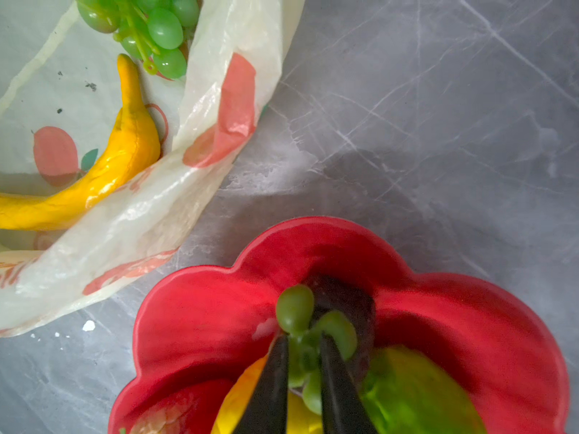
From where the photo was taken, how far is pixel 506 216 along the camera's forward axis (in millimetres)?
137

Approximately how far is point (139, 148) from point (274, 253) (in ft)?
0.366

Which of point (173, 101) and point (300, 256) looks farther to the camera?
point (173, 101)

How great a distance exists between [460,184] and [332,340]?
118 mm

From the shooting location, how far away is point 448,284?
0.105 meters

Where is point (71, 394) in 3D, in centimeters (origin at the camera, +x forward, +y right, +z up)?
(23.0, -19.2, -14.7)

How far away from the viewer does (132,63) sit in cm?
16.8

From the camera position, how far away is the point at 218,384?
16.4 centimetres

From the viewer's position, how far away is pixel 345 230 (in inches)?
4.35

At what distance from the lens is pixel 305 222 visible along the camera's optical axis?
11.3cm

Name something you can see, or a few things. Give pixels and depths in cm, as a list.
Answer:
- red plate (202, 312): 15.8 cm

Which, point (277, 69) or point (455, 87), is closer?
point (277, 69)

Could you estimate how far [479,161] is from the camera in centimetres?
13.7

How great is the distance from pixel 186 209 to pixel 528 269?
0.189 meters

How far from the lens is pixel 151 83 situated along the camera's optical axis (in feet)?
0.569

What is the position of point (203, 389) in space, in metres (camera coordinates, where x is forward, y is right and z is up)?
(0.158, -0.054, -0.101)

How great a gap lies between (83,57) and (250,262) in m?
0.195

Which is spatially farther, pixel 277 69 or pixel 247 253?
pixel 247 253
